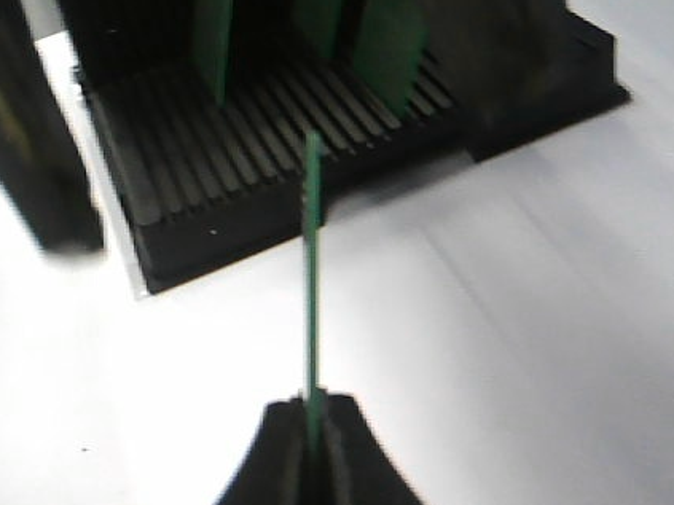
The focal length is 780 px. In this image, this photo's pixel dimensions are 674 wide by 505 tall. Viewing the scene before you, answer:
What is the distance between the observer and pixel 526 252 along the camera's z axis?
0.34 m

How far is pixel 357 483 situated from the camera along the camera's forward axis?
0.289 feet

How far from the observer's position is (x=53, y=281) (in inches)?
14.41

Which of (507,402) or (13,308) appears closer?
(507,402)

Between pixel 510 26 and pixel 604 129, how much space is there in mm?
281

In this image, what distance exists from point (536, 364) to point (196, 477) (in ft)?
0.45

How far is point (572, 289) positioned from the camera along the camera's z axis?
0.33m

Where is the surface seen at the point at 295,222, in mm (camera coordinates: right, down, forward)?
(-20, -14, 367)

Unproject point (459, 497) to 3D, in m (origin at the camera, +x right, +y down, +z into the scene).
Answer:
(0.043, 0.087, 0.280)

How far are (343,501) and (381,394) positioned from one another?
0.23 metres

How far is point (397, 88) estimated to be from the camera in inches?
14.71

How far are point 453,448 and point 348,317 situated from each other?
0.237ft

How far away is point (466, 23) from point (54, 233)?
74 millimetres

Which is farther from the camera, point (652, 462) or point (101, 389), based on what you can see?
point (101, 389)

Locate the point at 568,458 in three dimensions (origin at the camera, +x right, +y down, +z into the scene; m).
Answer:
(0.082, 0.073, 0.285)

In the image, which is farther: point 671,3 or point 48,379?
point 671,3

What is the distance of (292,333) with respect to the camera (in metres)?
0.33

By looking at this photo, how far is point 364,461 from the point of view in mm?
93

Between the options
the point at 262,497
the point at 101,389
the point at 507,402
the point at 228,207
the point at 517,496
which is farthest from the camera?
the point at 228,207

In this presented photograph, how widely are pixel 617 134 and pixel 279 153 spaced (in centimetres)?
16.2

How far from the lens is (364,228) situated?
364 millimetres

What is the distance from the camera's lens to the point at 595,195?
1.175 ft

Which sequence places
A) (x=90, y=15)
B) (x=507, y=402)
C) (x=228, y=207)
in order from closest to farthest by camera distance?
(x=507, y=402), (x=228, y=207), (x=90, y=15)
